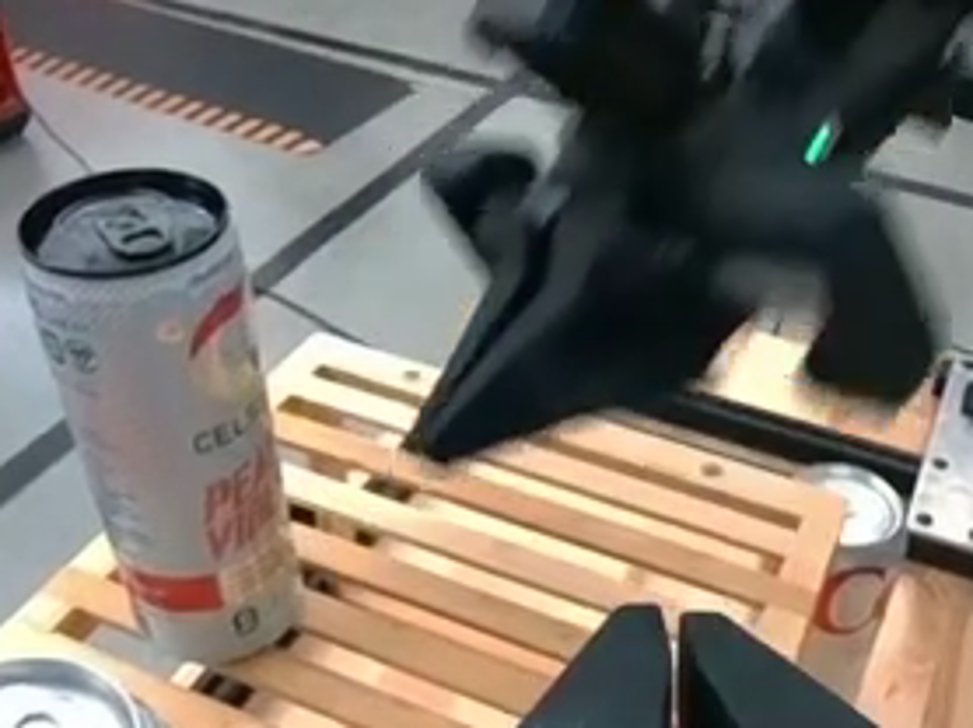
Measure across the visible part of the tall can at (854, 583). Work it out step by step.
Physical span ≈ 9.2 cm
Endpoints: (854, 467), (854, 659)
Apparent span = 659 − 467 = 192 px
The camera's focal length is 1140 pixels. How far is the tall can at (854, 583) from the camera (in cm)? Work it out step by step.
Depth = focal length × physical span / apparent span = 1140 × 9.2 / 192 = 54.6 cm
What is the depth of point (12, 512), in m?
1.850
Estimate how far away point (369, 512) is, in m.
0.439
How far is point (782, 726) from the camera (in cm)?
7.9
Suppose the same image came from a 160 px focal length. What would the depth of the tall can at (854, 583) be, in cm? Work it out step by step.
Depth = focal length × physical span / apparent span = 160 × 9.2 / 192 = 7.7 cm
